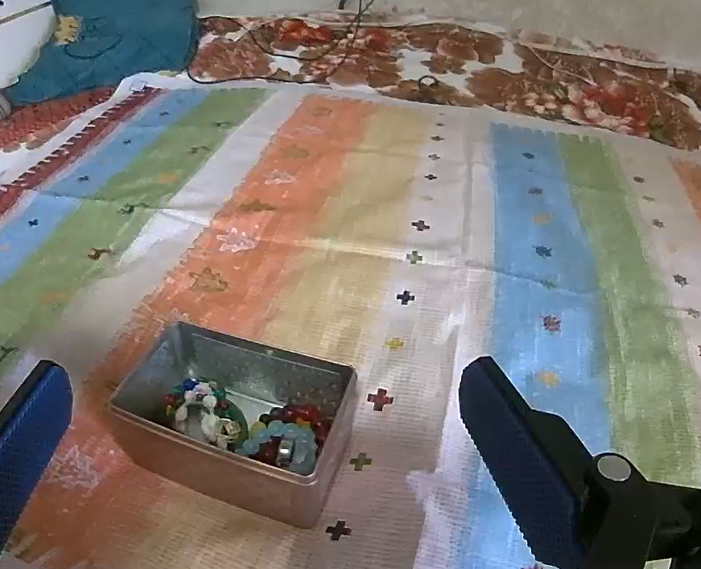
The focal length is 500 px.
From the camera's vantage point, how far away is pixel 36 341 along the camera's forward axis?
1.260 feet

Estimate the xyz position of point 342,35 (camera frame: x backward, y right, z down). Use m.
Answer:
(-1.017, -0.004, -0.559)

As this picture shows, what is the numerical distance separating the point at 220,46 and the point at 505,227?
0.786 metres

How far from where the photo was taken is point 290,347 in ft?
1.368

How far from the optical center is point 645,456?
33.1cm

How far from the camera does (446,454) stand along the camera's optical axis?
33.4cm

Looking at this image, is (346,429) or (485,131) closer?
(346,429)

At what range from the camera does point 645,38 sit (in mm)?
868

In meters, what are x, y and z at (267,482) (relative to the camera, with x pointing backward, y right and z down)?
(-0.266, -0.044, 0.115)

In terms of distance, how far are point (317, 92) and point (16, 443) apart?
2.740 ft

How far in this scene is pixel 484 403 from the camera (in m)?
0.106

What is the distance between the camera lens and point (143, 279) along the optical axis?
462mm

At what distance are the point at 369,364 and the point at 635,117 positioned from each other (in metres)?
0.754

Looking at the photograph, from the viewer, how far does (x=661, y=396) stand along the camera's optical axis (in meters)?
0.374

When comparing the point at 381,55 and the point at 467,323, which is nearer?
the point at 467,323

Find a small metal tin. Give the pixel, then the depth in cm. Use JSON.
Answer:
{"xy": [195, 460], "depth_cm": 27.8}

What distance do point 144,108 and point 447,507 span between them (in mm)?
810

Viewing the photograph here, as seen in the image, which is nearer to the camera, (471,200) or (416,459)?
(416,459)
